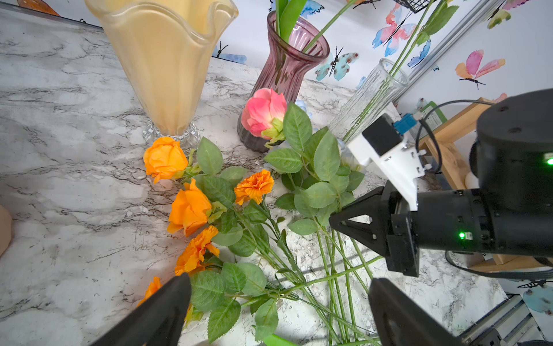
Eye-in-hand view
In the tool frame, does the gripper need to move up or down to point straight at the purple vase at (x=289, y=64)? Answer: Up.
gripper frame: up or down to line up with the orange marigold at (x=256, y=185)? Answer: Down.
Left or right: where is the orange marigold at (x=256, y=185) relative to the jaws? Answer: Left.
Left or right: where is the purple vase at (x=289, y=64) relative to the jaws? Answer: Right.
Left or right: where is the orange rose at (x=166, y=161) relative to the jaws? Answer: Left.
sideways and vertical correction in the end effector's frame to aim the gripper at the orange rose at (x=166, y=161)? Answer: 16.9 cm left, 2.4 cm down.
